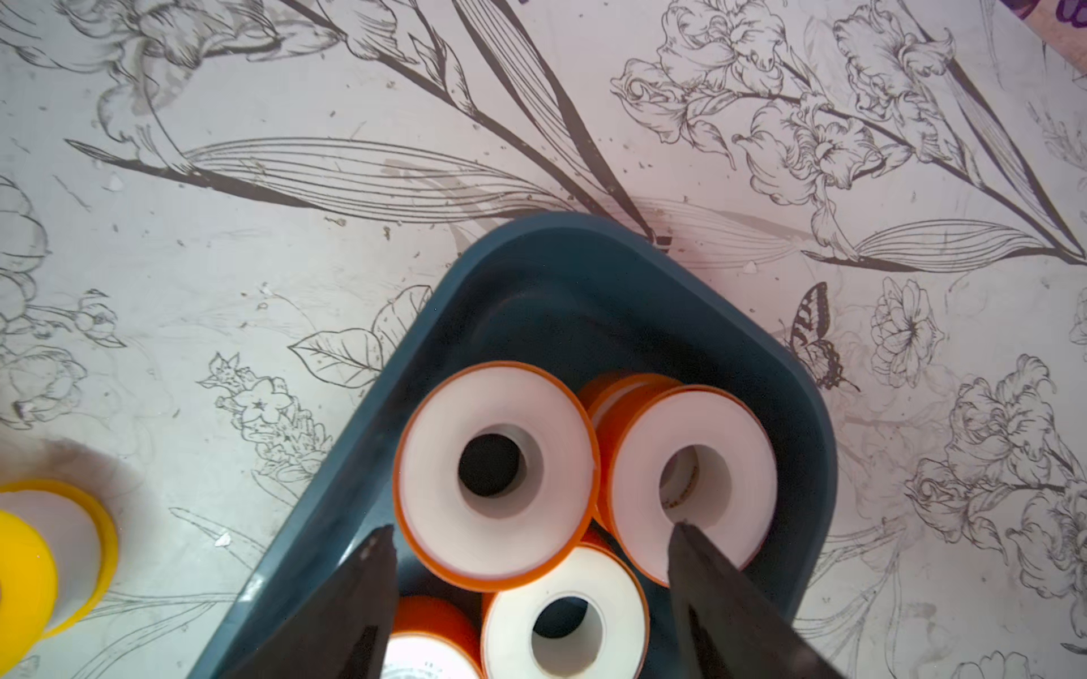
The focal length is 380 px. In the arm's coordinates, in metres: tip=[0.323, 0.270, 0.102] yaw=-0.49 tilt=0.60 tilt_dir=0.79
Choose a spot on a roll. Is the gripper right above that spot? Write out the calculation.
Roll: pixel (488, 543)
Spot straight below the gripper: (510, 490)
Offset right in the picture ≈ -0.009 m
Offset up in the picture ≈ -0.014 m
Picture right, in the arm's axes = (cos(yaw), sin(yaw)) = (cos(-0.49), sin(-0.49)) = (0.882, -0.471)
Picture up, in the arm's axes = (-sin(yaw), cos(yaw)) = (0.471, 0.882)
Move = offset right · picture right + offset up · picture up = -0.009 · (0.882, -0.471) + (-0.014) · (0.471, 0.882) = (-0.015, -0.008) m
Goal = tip + move = (0.323, 0.270) + (-0.015, -0.008) = (0.308, 0.262) m
Distance to move = √((-0.015)² + (-0.008)²) = 0.017 m
Lined up (within 0.02 m)? 0.017 < 0.02, so yes
